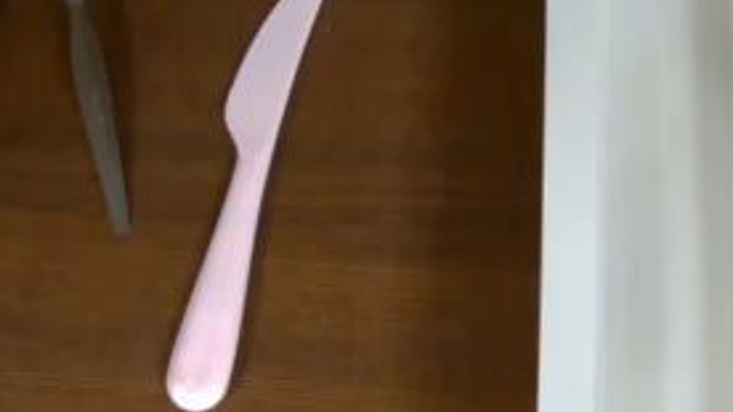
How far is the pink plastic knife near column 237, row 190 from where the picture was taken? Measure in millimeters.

323 millimeters

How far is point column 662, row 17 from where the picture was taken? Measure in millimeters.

328 millimeters

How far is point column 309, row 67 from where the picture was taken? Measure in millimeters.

337 millimeters

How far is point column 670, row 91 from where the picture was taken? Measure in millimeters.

320 millimeters

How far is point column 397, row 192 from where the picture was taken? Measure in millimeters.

320 millimeters

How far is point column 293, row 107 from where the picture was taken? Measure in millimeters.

333 millimeters

